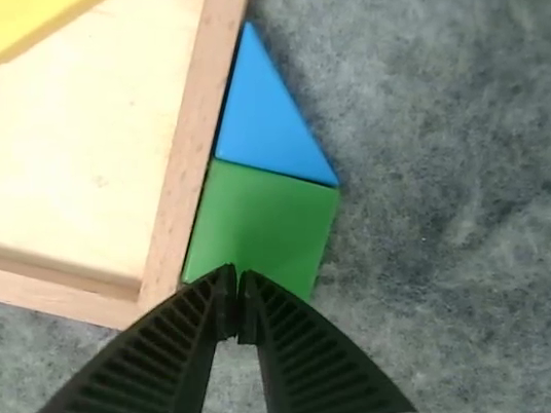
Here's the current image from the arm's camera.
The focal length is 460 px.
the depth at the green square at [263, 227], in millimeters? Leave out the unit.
125
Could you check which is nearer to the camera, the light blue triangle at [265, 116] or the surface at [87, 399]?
surface at [87, 399]
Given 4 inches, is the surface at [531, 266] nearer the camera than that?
No.
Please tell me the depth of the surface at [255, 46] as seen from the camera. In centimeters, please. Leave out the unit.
11.6
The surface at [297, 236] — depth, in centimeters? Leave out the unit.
12.6
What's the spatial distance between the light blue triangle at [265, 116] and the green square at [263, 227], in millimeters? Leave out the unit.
29
